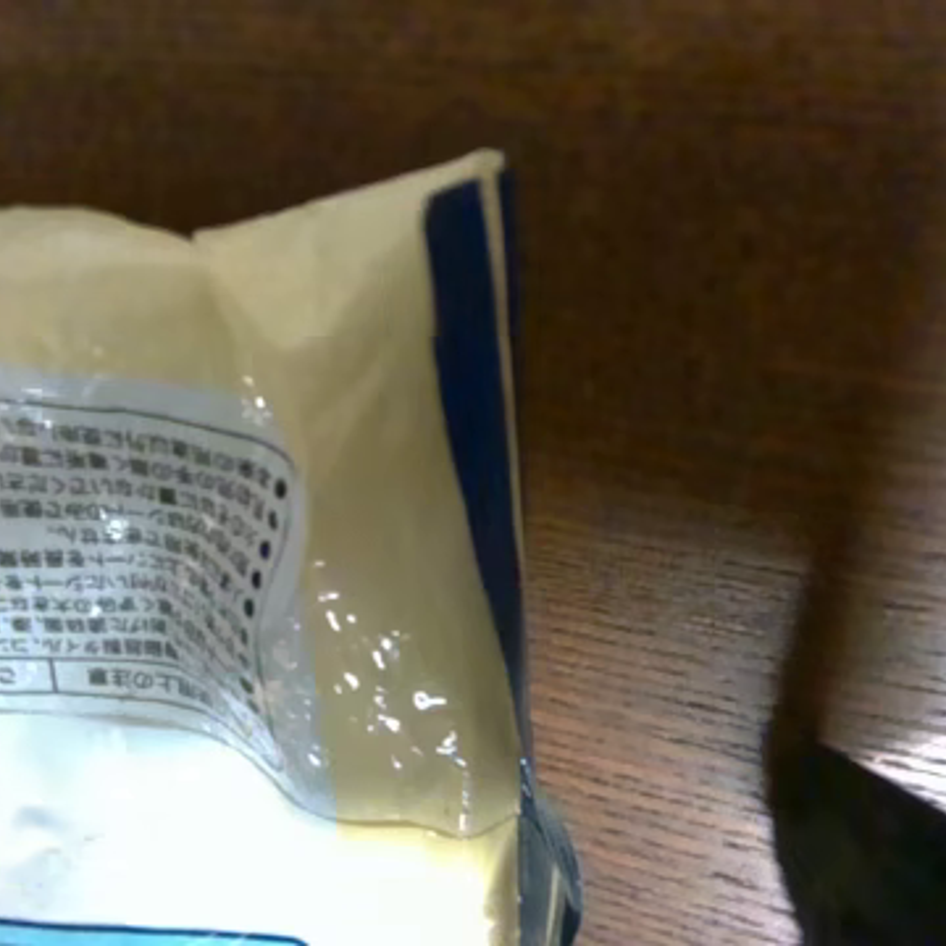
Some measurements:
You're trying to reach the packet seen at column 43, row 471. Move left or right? left
